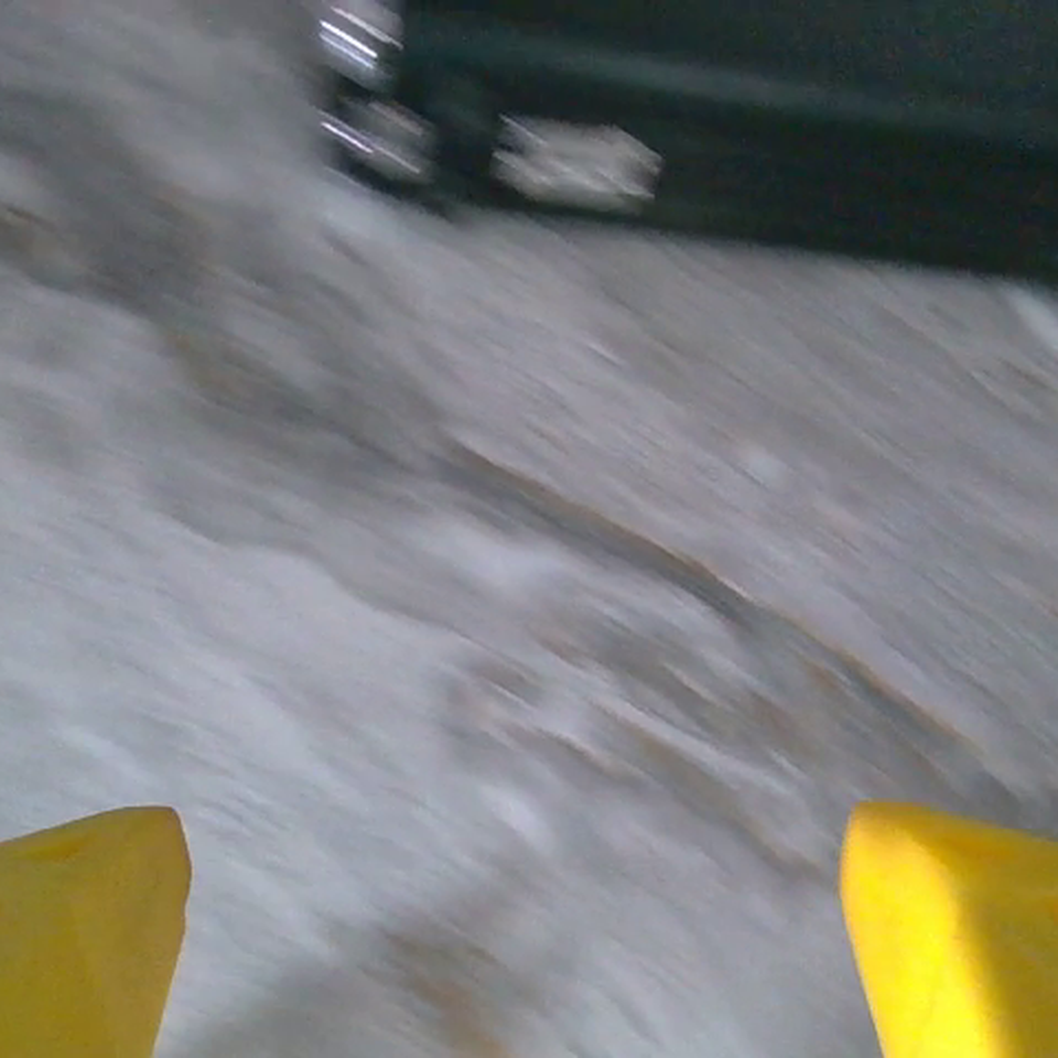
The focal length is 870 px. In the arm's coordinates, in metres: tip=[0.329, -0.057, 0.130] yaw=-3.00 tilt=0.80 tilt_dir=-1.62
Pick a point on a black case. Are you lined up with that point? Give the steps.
Black case: at (776, 111)
Spot straight below the gripper: (418, 841)
Error right in the image ≈ 0.076 m
Error up in the image ≈ 0.168 m
Image right, in the arm's axes = (cos(yaw), sin(yaw)) = (cos(-3.00), sin(-3.00)) = (-0.990, -0.141)
Image up, in the arm's axes = (-sin(yaw), cos(yaw)) = (0.141, -0.990)
Move = error right × image right + error up × image up = 0.076 × (-0.990, -0.141) + 0.168 × (0.141, -0.990) = (-0.052, -0.177) m
Goal = tip + move = (0.329, -0.057) + (-0.052, -0.177) = (0.277, -0.234) m
Length of the move = √((-0.052)² + (-0.177)²) = 0.184 m
Lined up (within 0.02 m)? 0.184 ≥ 0.02, so no
